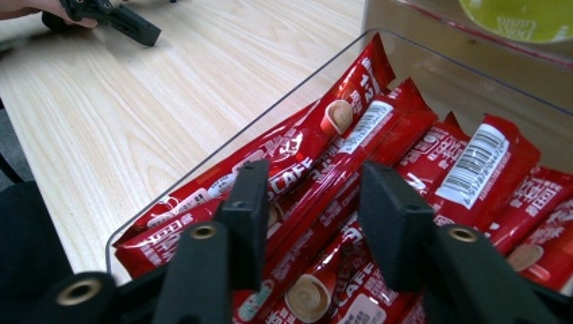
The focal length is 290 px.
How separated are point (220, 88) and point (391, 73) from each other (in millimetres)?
156

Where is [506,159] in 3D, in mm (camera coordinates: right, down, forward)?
(79, -1, 105)

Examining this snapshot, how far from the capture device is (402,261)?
0.069 m

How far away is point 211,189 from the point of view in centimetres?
11.7

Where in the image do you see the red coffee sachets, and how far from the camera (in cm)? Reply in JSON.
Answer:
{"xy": [388, 143], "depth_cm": 11.4}

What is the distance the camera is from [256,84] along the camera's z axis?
0.257 meters

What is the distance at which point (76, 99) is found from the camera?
264 millimetres

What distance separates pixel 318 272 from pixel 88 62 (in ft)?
1.054

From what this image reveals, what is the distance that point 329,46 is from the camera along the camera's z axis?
28.3cm

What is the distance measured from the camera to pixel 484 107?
0.128 m

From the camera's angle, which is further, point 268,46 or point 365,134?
point 268,46

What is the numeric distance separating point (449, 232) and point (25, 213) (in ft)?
1.128

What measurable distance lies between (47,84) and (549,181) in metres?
0.380

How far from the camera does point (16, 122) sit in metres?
0.251

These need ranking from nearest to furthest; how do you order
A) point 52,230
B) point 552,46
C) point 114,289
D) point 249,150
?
point 114,289 < point 552,46 < point 249,150 < point 52,230

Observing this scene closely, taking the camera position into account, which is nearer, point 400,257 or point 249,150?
point 400,257

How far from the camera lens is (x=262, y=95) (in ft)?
0.813

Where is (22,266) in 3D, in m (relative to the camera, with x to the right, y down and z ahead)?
(-0.221, 0.088, 0.245)

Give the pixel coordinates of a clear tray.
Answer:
(223, 153)
